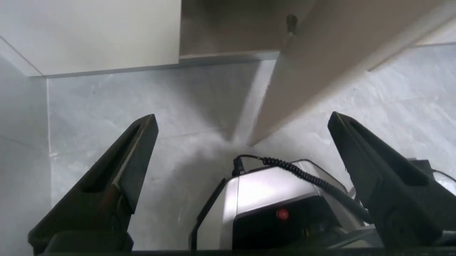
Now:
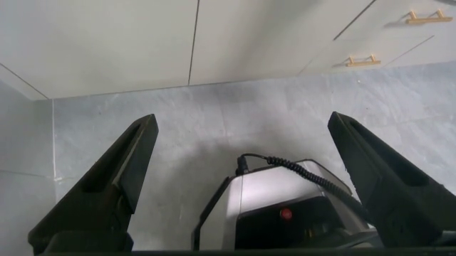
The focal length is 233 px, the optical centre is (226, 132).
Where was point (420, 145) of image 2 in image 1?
[406, 124]
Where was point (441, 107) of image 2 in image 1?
[426, 88]
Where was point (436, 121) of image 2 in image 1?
[422, 102]
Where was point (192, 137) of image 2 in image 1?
[184, 116]
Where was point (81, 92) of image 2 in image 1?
[75, 67]
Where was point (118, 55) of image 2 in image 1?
[110, 25]
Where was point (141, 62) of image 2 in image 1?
[132, 34]
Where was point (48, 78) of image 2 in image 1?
[42, 50]
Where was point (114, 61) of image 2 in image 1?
[106, 32]
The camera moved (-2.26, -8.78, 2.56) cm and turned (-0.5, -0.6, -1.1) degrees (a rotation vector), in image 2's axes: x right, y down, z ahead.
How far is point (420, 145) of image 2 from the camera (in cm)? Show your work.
Same point in image 1: (406, 124)
Lens distortion: small
With the camera's turn undone = (406, 124) rotated by (0.5, 0.6, 1.1) degrees = (410, 125)
Parallax in y = 125 - 145 = -20 px
Pixels from centre = 125 - 132 = -7 px
Depth = (focal length * move down - pixels from centre * move ahead) / parallax = (233 * (-8.78) - (-7) * 2.56) / (-20) = (-2045.74 - (-17.92)) / (-20) = -2027.82 / (-20) = 101.4 cm
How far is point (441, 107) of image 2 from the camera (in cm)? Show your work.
Same point in image 1: (426, 88)
Lens distortion: too large to triangulate
Depth by eye ≈ 110.4 cm
